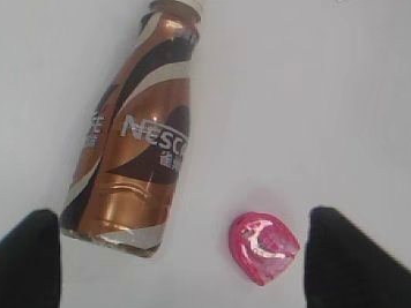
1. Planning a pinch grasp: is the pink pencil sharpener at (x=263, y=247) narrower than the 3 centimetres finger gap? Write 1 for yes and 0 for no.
0
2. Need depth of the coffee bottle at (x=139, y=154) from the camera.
About 29.9 centimetres.
